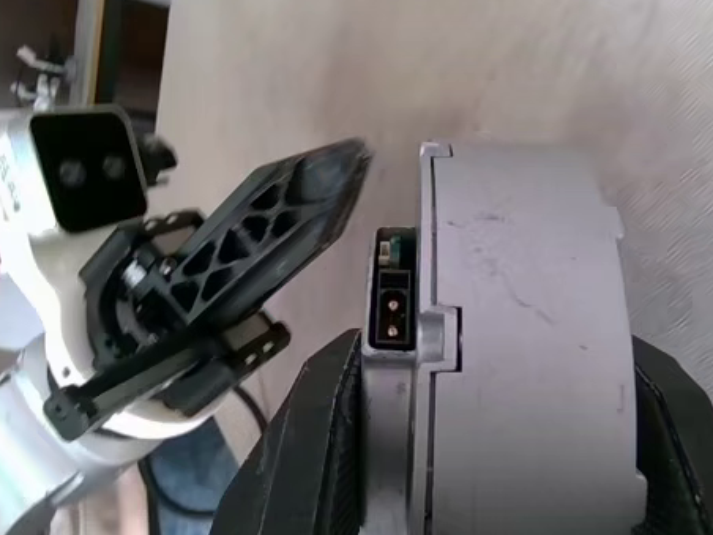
From the viewpoint of this photo, point column 262, row 524 is 6.4 centimetres away.
Looking through the camera, point column 505, row 351 is about 7.3 centimetres away.
Point column 97, row 115 has a depth from the camera of 21.7 centimetres.
Point column 505, row 351 and point column 111, row 373 sit about 12.4 centimetres from each other.
In this image, the depth of point column 385, row 532 is roughly 8.6 centimetres.
As far as I can tell, point column 688, row 22 is 12.7 centimetres from the camera.
For point column 111, row 373 versus point column 675, row 169, the deeper object is point column 111, row 373.
